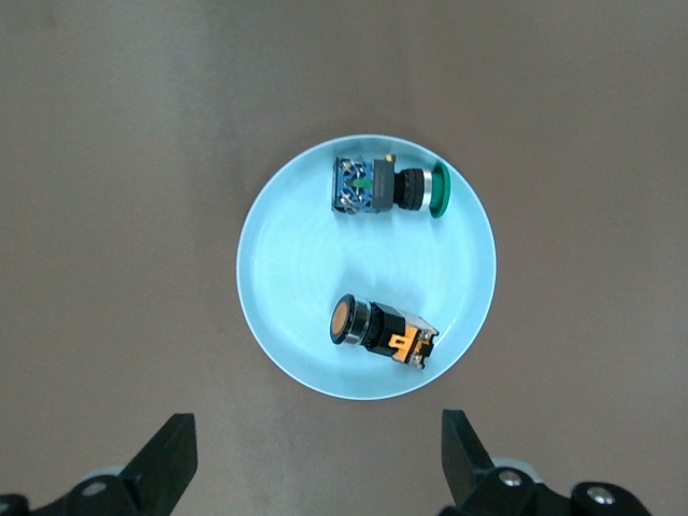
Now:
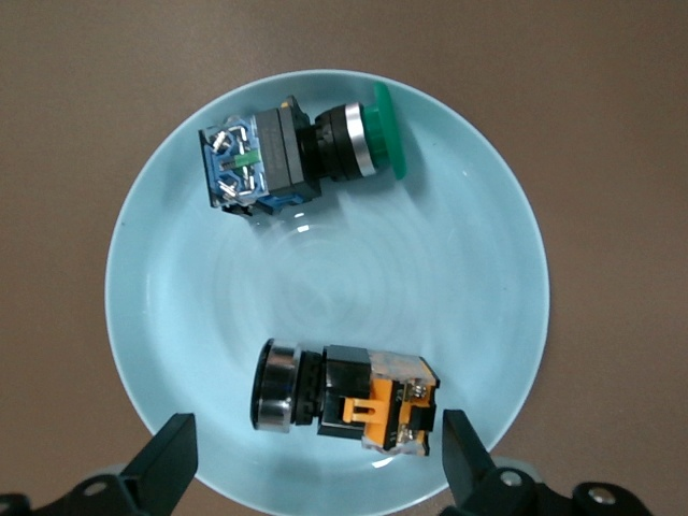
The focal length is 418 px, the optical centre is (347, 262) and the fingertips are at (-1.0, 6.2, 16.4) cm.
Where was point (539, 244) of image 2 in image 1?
[493, 271]
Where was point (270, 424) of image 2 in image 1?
[348, 342]
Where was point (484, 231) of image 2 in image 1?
[465, 256]
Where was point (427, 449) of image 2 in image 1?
[423, 365]
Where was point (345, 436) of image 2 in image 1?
[383, 354]
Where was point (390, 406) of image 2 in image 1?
[413, 342]
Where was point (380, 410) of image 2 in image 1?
[407, 342]
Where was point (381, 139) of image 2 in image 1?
[438, 195]
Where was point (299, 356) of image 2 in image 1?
[370, 308]
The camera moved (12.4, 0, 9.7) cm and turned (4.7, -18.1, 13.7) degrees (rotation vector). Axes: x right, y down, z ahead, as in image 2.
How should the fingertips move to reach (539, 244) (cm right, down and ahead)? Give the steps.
In image 1: (493, 271)
Lens distortion: small
With the camera's turn undone = (493, 271) rotated by (-4.7, 18.1, -13.7) degrees = (667, 251)
Shift in x = 667 - 539 = 128 px
Pixels from centre = 667 - 347 = 320 px
Depth = (focal length * move right - pixels from centre * move ahead) / shift = (418 * 12.4 - 320 * 9.7) / 128 = (5183.2 - 3104) / 128 = 2079.2 / 128 = 16.2 cm
Right of the camera = (x - centre x) * depth / focal length = (539 - 347) * 16.2 / 418 = 7.4 cm
Down from the camera = (y - centre y) * depth / focal length = (244 - 262) * 16.2 / 418 = -0.7 cm
From the fingertips = (right, down, depth) - fingertips = (7.4, -0.7, 16.2) - (-1.0, 6.2, 16.4) = (8.4, -6.9, -0.2) cm
Would closing now pinch that exact spot? no
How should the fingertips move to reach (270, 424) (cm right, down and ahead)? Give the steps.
In image 1: (348, 342)
Lens distortion: small
With the camera's turn undone = (348, 342) rotated by (-4.7, 18.1, -13.7) degrees = (510, 365)
Shift in x = 510 - 270 = 240 px
Pixels from centre = 510 - 347 = 163 px
Depth = (focal length * move right - pixels from centre * move ahead) / shift = (418 * 12.4 - 163 * 9.7) / 240 = (5183.2 - 1581.1) / 240 = 3602.1 / 240 = 15.0 cm
Right of the camera = (x - centre x) * depth / focal length = (270 - 347) * 15.0 / 418 = -2.8 cm
Down from the camera = (y - centre y) * depth / focal length = (424 - 262) * 15.0 / 418 = 5.8 cm
From the fingertips = (right, down, depth) - fingertips = (-2.8, 5.8, 15.0) - (-1.0, 6.2, 16.4) = (-1.8, -0.4, -1.4) cm
Would closing now pinch that exact spot? yes
